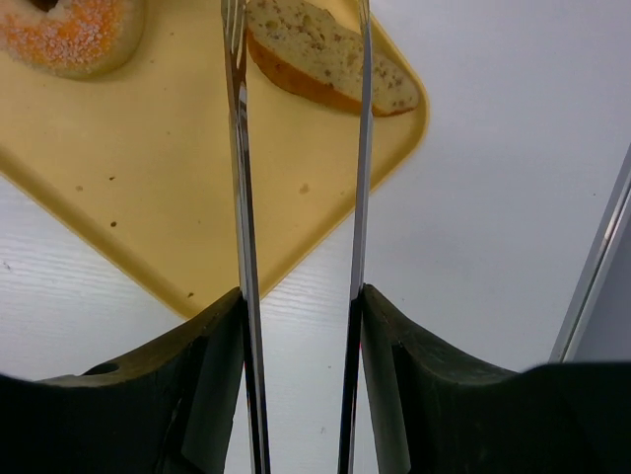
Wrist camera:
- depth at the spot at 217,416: 9.9 cm
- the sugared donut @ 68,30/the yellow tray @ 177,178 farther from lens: The yellow tray
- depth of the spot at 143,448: 6.1 cm
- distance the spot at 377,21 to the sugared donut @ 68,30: 17.6 cm
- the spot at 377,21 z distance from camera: 24.9 cm
